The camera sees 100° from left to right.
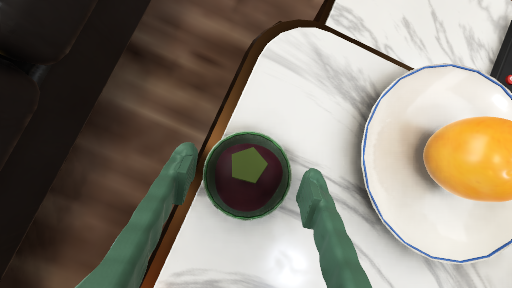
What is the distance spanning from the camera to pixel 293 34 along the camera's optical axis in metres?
0.229

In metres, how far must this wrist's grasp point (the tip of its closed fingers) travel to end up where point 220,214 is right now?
0.060

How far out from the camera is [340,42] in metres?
0.234

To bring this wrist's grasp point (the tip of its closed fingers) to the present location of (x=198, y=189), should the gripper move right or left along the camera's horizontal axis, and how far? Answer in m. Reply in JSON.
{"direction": "left", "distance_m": 0.050}

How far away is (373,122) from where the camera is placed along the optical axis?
213 millimetres

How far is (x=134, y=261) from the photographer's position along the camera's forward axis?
76 mm

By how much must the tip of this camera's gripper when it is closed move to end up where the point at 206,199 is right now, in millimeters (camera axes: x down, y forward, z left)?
(28, 32, 42)

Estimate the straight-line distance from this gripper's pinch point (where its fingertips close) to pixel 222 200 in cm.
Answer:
3.1

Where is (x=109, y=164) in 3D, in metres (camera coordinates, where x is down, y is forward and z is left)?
(0.057, 0.602, 0.408)

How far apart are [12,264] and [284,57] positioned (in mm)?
842

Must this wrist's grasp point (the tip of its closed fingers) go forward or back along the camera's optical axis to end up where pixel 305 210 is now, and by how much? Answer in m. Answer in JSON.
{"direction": "back", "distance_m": 0.024}

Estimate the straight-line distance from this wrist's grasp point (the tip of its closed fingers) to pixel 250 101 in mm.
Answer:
80

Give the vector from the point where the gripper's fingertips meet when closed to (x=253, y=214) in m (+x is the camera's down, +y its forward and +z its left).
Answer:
(0.038, 0.018, -0.003)

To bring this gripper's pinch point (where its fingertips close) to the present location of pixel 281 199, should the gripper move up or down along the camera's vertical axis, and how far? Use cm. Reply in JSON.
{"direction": "down", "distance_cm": 2.5}

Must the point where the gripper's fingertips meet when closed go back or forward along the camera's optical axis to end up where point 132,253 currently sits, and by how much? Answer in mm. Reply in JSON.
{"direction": "back", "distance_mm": 98}

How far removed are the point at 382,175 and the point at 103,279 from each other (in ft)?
0.756

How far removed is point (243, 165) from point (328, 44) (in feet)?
0.547

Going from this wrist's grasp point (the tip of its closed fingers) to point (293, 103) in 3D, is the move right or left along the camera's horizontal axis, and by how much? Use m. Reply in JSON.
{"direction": "right", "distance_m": 0.044}

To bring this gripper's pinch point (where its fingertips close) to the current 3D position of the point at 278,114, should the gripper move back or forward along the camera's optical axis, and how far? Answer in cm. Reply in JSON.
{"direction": "forward", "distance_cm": 4.5}

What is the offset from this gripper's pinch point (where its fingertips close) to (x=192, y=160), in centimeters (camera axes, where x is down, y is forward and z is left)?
(-1.3, -2.3, 3.9)
